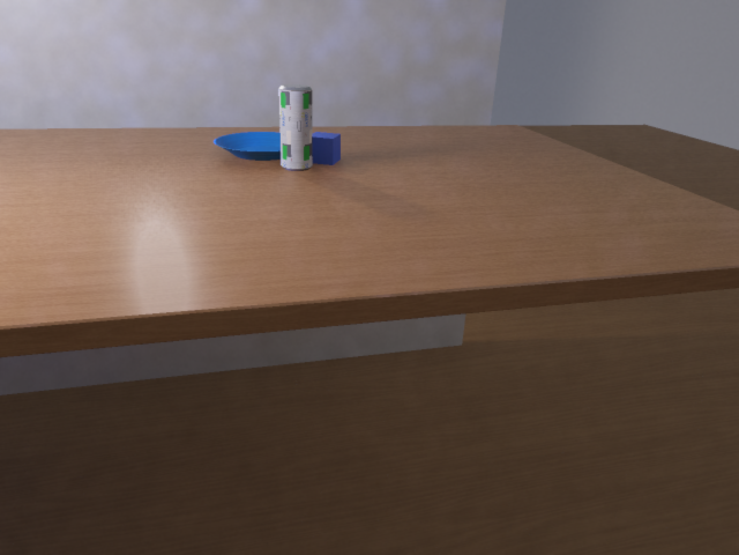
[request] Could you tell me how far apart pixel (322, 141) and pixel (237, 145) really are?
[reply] around 19cm
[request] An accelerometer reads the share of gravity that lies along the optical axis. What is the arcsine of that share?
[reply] around 25°
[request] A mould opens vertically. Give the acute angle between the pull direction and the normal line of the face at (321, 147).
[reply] around 90°
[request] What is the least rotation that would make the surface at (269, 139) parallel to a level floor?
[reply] around 29°
